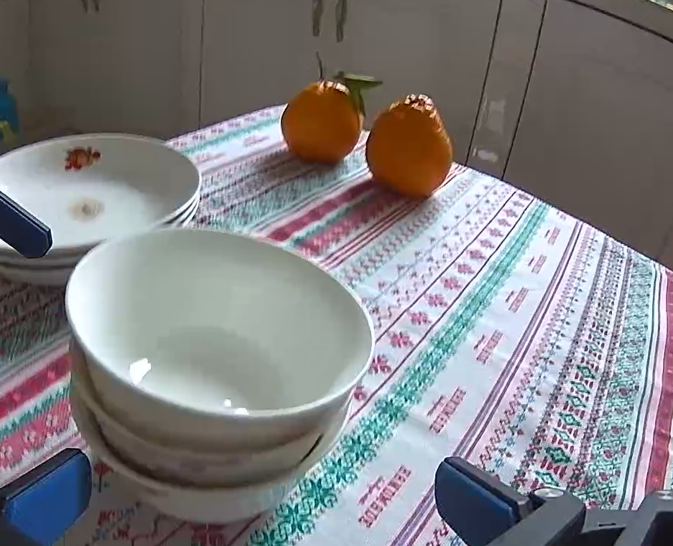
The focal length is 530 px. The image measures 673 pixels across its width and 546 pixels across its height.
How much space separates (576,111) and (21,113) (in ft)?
5.669

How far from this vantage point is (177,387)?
20.7 centimetres

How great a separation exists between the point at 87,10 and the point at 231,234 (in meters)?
1.627

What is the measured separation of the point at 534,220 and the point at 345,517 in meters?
0.391

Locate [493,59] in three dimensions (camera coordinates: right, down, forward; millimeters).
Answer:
(324, -434, 994)

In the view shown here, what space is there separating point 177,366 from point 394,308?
176 millimetres

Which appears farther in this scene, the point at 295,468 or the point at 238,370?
the point at 238,370

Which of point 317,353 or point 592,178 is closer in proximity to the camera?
point 317,353

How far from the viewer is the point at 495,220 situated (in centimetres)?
49.4

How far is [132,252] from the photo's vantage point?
0.202 metres

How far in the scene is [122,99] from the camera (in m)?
1.534

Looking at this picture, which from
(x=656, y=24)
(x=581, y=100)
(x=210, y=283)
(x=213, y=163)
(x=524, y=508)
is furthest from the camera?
(x=581, y=100)

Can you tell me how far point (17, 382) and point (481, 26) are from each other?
102.9 cm

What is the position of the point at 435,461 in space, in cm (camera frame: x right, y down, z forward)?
(5.1, 9.2, 25.3)

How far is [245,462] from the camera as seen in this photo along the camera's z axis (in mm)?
156

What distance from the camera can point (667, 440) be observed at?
0.292 m

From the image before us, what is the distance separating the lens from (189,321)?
22.1cm

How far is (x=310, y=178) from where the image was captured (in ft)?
1.627

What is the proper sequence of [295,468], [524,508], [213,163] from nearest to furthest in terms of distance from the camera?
[524,508] < [295,468] < [213,163]

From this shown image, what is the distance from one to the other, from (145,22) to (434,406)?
1458mm

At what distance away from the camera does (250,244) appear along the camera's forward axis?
0.227 meters

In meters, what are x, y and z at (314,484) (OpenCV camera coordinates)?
(-0.009, 0.095, 0.229)
